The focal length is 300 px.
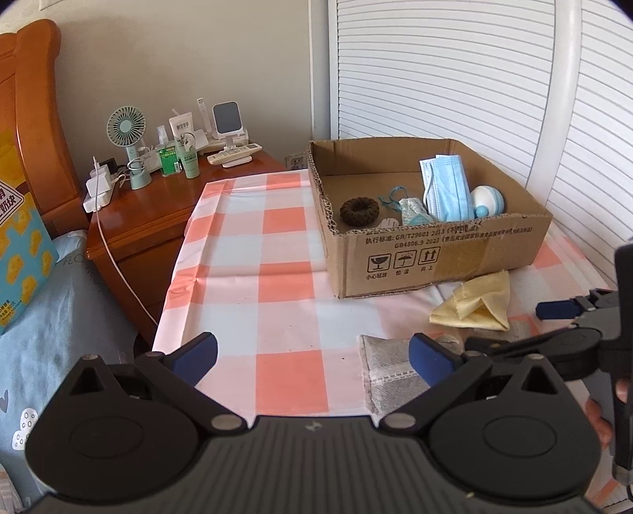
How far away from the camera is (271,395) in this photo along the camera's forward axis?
0.668 feet

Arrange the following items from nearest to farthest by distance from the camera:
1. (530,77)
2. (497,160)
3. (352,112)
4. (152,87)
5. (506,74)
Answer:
(530,77) → (506,74) → (497,160) → (152,87) → (352,112)

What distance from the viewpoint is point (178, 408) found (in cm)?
6.3

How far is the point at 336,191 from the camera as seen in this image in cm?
39.7

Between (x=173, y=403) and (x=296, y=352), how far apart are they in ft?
0.566

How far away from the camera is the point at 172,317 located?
258mm

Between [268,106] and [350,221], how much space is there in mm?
740

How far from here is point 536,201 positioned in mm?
258

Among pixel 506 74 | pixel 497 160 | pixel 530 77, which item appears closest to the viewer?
pixel 530 77

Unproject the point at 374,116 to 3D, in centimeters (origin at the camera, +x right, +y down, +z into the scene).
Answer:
(18.4, -44.4, 77.1)

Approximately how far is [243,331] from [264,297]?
42 mm

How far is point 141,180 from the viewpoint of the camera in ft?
1.982

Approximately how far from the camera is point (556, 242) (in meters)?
0.318

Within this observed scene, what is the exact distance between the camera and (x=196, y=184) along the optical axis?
59.3cm

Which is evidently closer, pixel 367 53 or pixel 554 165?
pixel 554 165

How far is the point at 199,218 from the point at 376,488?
40.4cm

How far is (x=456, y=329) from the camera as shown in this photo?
23.3 centimetres

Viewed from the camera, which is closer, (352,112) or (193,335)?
(193,335)

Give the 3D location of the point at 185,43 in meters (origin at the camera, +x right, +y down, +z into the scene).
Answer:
(-0.357, -0.631, 0.592)

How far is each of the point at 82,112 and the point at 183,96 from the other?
31.5 cm

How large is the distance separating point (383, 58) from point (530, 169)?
483 millimetres

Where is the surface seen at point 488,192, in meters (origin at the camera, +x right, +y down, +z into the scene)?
(0.211, -0.089, 0.297)

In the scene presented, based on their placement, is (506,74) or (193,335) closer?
(193,335)
